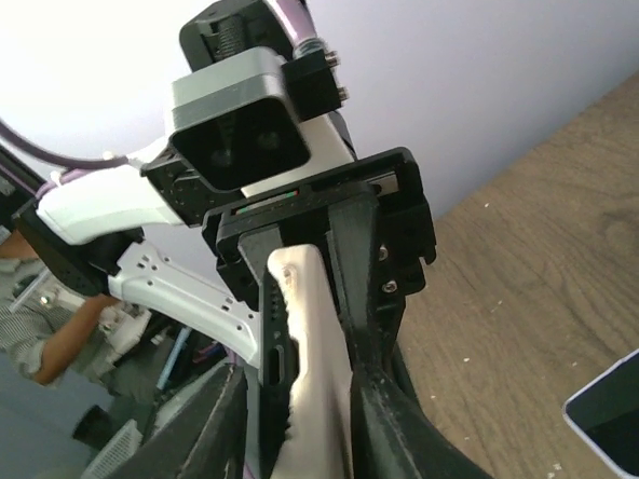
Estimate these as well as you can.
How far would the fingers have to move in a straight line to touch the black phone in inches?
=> 13.7
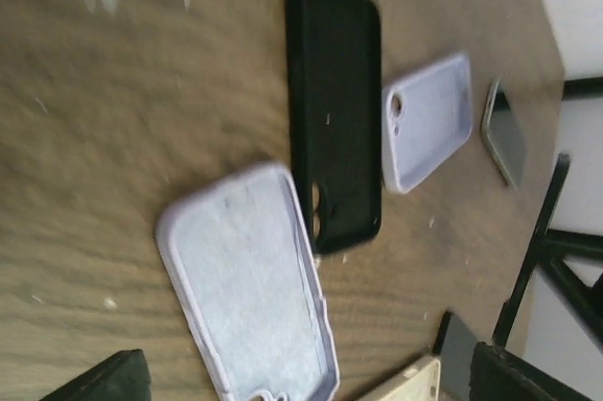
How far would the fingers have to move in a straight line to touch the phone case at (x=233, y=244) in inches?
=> 4.2
